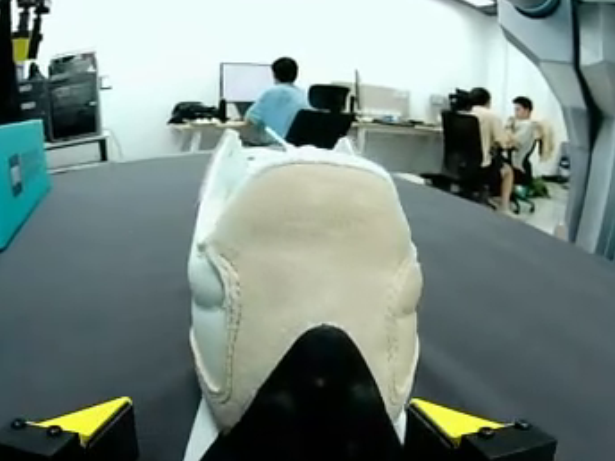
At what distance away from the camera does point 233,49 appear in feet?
9.65

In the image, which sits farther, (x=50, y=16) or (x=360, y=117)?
(x=360, y=117)

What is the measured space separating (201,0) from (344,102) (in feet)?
5.49

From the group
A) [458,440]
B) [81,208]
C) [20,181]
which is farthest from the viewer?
[81,208]

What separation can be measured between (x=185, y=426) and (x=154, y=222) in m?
0.31

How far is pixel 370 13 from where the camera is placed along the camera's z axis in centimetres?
337.5

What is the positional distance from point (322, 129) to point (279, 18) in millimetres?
1599

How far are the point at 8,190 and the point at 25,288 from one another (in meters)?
0.19

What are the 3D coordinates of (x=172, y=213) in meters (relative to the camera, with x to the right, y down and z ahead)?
(-0.167, -0.023, 0.450)

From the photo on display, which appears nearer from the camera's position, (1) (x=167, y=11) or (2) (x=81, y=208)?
(2) (x=81, y=208)

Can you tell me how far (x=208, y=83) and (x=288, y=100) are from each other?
3.482 ft

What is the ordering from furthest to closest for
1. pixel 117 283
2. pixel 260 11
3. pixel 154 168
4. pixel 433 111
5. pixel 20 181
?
pixel 433 111 → pixel 260 11 → pixel 154 168 → pixel 20 181 → pixel 117 283

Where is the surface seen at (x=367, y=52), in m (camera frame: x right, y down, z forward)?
(0.634, -1.810, 3.519)

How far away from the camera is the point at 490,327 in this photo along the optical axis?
0.23 m

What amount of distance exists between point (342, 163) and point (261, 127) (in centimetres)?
251.9

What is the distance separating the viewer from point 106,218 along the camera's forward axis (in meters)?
0.43

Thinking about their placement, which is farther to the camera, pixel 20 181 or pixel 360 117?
pixel 360 117

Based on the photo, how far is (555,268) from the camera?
337 mm

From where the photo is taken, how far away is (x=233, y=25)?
2869mm

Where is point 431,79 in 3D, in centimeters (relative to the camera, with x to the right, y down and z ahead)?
(146.3, -176.7, 400.0)

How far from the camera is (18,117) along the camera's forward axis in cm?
193.3

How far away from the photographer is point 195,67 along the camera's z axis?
285.0 cm

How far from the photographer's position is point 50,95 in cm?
206.5
